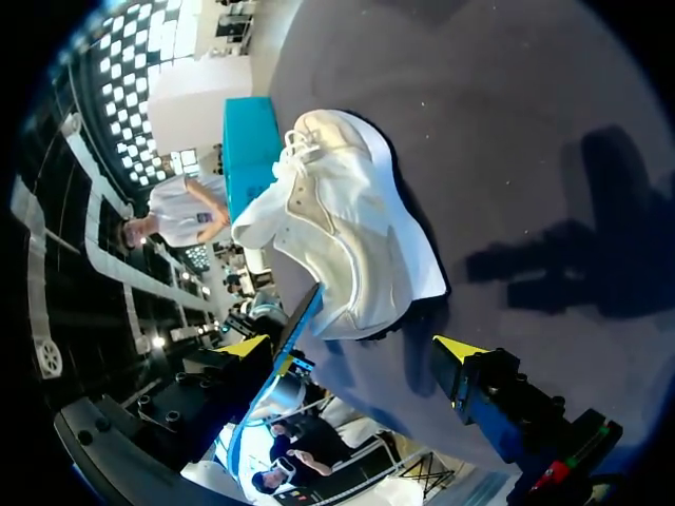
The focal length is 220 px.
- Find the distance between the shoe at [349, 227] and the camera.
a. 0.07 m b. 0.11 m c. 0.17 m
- c. 0.17 m
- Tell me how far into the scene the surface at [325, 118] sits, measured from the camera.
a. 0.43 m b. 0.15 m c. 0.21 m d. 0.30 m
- c. 0.21 m
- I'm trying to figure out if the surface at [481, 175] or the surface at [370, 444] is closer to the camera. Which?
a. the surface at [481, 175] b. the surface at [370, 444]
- a. the surface at [481, 175]
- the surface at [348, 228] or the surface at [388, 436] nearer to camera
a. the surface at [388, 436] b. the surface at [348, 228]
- b. the surface at [348, 228]
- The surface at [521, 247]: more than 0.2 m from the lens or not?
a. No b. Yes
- a. No
